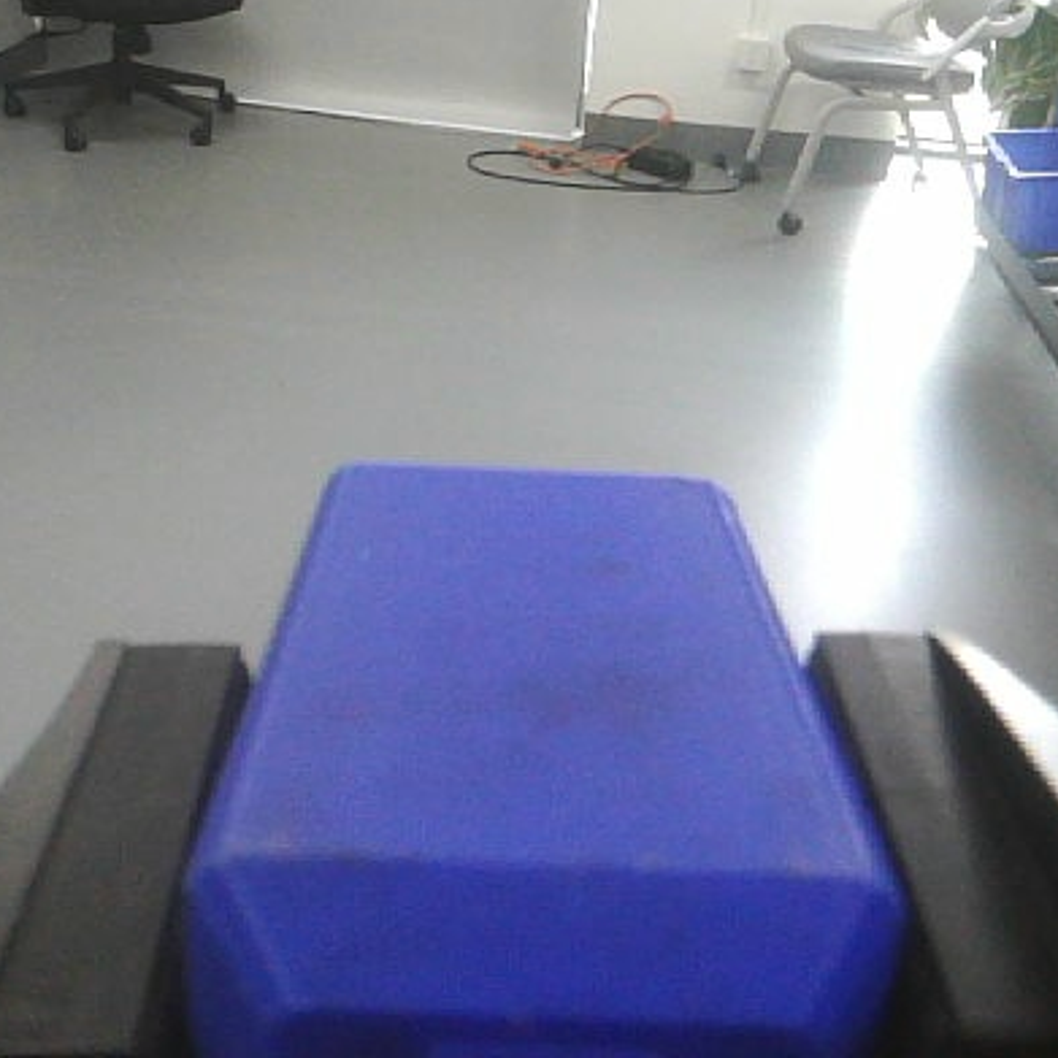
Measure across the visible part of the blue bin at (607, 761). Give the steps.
Real span ≈ 4.0 cm
Edges: (228, 761), (848, 761)
Span in pixels = 848 − 228 = 620 px
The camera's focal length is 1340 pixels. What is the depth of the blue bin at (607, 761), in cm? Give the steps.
Distance = focal length × real span ÷ span in pixels = 1340 × 4.0 ÷ 620 = 8.6 cm
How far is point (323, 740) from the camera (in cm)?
8.8
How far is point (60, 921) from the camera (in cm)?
7.7
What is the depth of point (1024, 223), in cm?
265.2
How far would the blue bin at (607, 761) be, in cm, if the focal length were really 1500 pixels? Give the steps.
Distance = focal length × real span ÷ span in pixels = 1500 × 4.0 ÷ 620 = 9.7 cm
